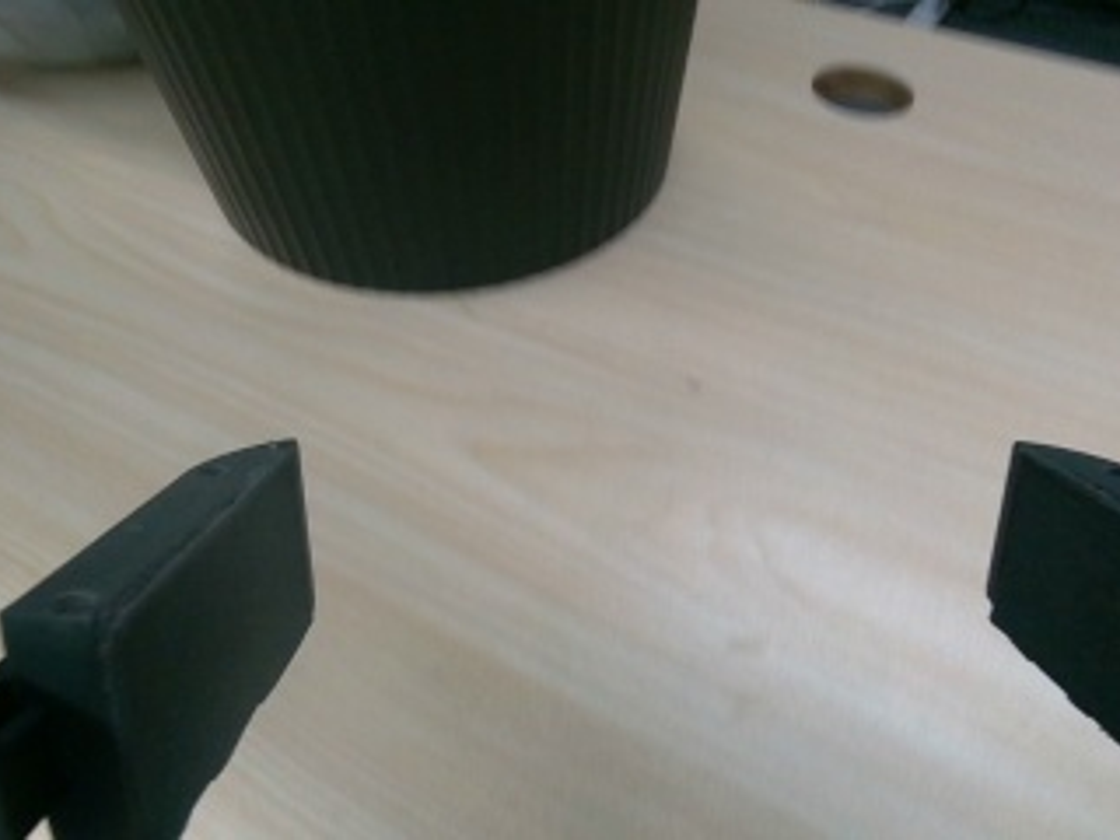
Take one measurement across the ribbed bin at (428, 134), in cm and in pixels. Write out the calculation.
Real size ~ 17.0 cm
Opposite edges: (190, 145), (670, 145)
Size in the image = 670 - 190 = 480 px
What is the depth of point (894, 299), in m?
0.28
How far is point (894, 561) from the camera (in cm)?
21.4
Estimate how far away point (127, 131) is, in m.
0.34
